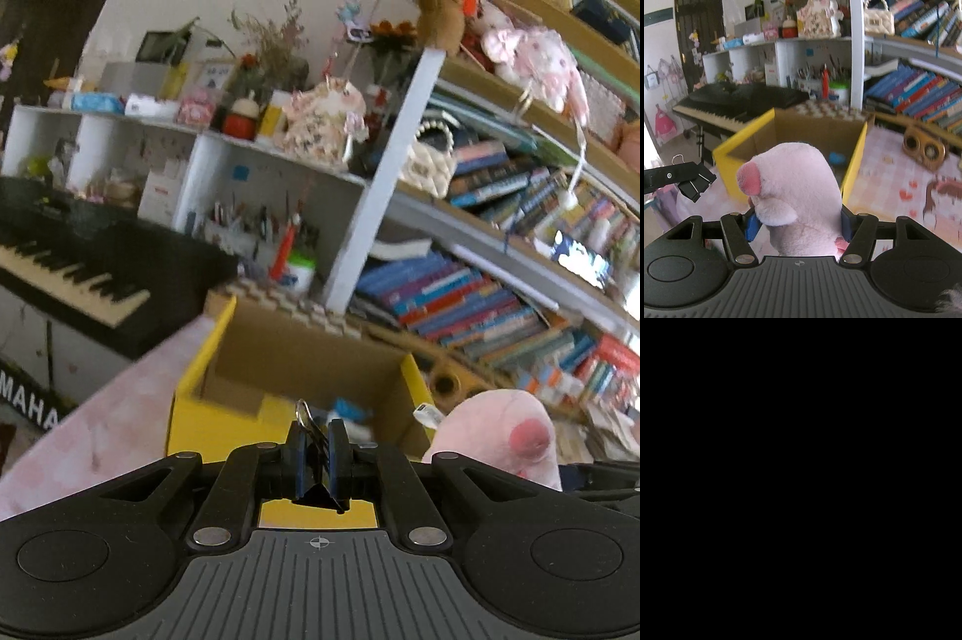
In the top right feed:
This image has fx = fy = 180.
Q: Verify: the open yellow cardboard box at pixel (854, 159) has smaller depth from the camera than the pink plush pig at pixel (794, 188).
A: No.
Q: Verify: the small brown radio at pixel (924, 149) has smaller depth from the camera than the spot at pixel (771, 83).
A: Yes.
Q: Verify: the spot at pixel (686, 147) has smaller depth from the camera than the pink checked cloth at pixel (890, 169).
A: No.
